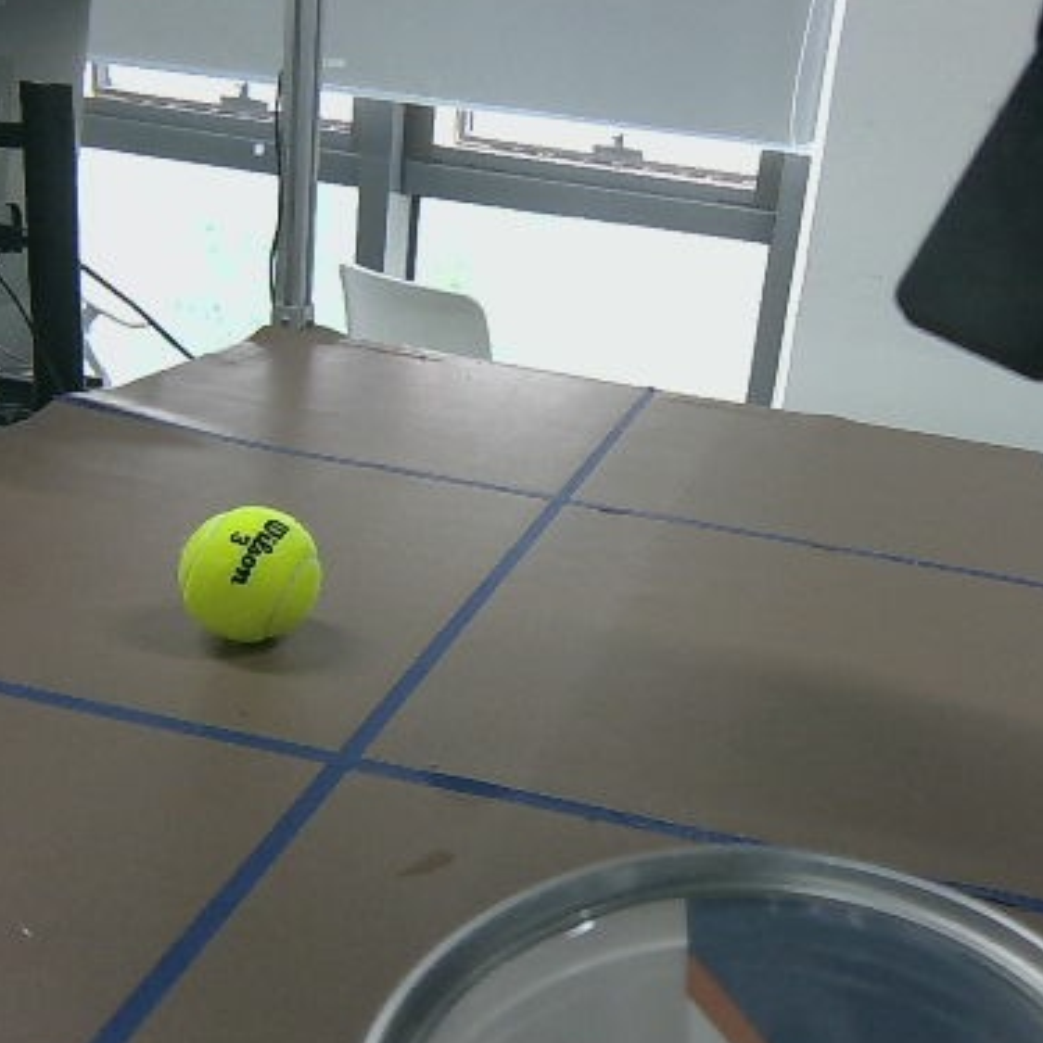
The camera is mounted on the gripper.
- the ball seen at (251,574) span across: 6.8 cm
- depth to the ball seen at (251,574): 62.9 cm
